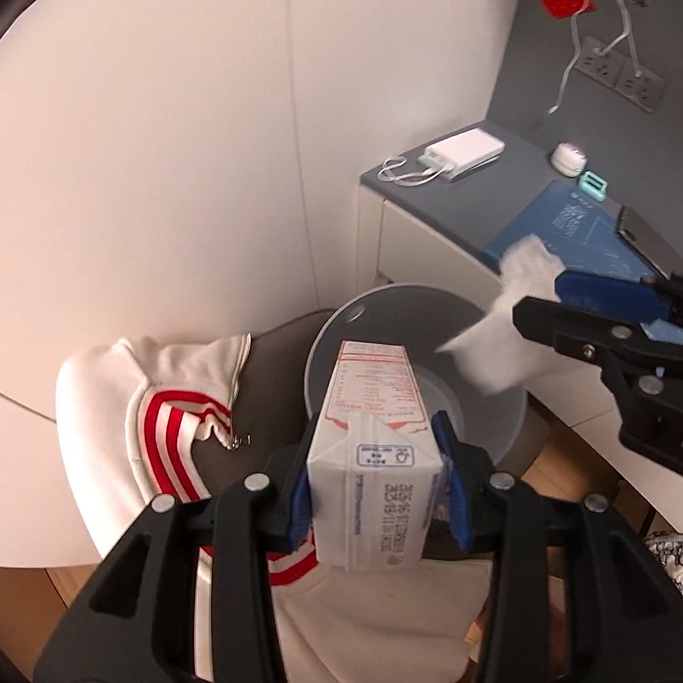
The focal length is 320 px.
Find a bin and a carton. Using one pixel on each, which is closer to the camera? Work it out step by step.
Bin: at (494, 421), depth ≈ 33.7 cm
Carton: at (373, 447), depth ≈ 8.8 cm
Depths: 8.8 < 33.7
Closer to the camera: carton
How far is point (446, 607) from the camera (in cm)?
23.9
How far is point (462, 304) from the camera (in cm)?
35.5
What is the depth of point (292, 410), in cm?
36.7
